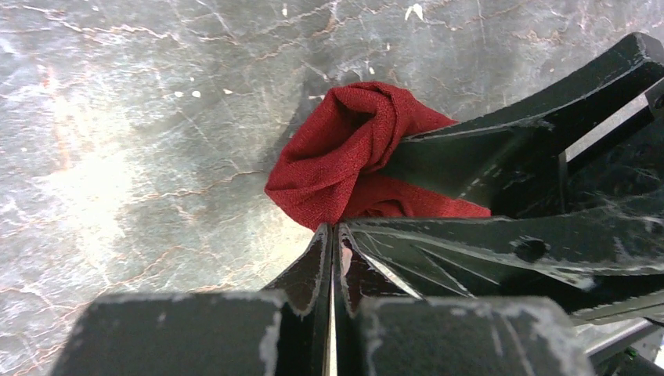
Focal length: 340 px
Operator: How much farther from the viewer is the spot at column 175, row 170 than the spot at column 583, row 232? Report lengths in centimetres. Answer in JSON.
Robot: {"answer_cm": 6}
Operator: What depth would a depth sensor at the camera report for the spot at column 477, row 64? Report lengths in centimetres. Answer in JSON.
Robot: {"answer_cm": 21}
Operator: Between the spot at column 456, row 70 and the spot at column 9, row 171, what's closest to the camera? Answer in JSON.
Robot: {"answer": "spot at column 9, row 171"}
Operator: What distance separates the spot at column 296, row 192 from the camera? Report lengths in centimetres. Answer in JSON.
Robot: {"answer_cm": 15}
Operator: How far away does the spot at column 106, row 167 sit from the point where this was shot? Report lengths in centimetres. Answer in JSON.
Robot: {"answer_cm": 14}
